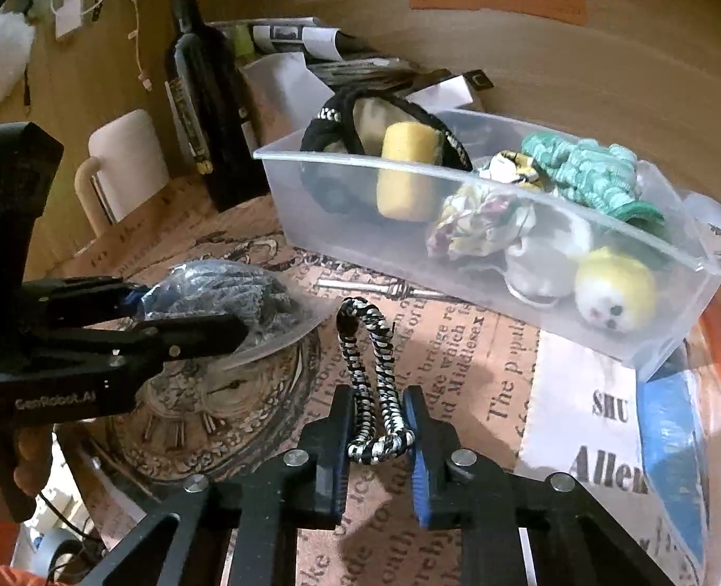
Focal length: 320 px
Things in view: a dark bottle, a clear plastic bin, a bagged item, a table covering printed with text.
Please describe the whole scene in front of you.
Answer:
Two black grippers are working over a table with a covering printed like old newspaper. One holds a looped black and white cord and the other, on the left, is at a clear plastic bag with something dark inside. Behind them are a translucent bin of assorted soft-looking items, a dark bottle and a pile of papers.
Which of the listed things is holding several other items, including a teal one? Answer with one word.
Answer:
Bin
What is the distance between the camera and the yellow sponge at column 405, row 177 in centimeters? Roughly is fine.
Answer:
14
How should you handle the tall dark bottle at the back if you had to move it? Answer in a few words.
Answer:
Grip firmly and keep it upright.
